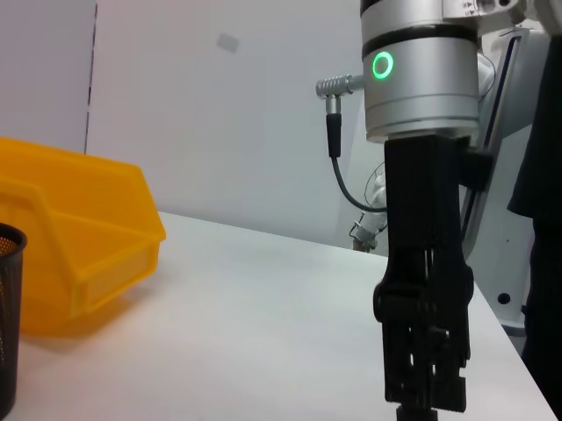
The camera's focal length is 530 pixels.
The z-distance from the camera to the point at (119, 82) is 804 millimeters.
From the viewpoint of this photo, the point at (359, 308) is 572 millimeters away.
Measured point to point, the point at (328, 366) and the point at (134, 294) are 200 millimeters apart.
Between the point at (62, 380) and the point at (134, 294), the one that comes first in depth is the point at (62, 380).
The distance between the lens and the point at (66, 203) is 520 millimeters.
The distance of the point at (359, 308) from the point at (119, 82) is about 496 millimeters.
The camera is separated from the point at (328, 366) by 439 millimeters.
